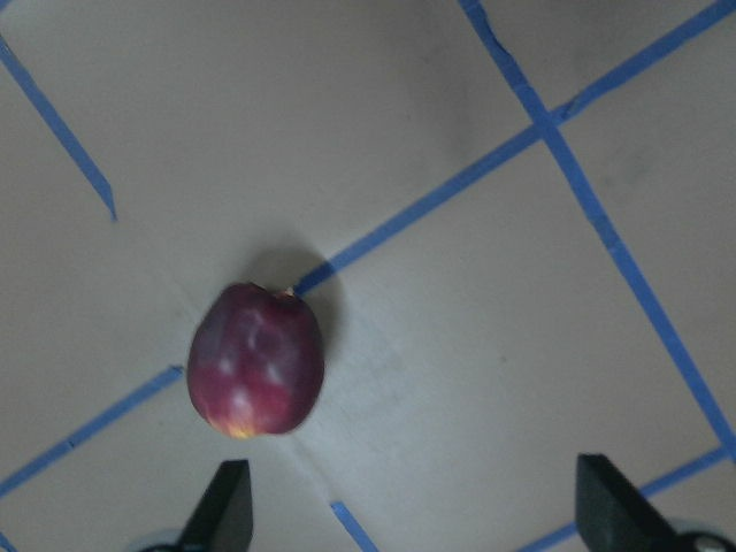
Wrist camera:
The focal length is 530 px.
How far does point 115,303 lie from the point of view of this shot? approximately 13.8 inches
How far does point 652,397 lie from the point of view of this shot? approximately 13.4 inches
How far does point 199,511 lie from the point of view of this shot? approximately 4.6 inches
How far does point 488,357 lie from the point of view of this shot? approximately 13.5 inches
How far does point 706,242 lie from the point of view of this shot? approximately 12.5 inches
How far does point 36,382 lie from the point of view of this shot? approximately 14.5 inches
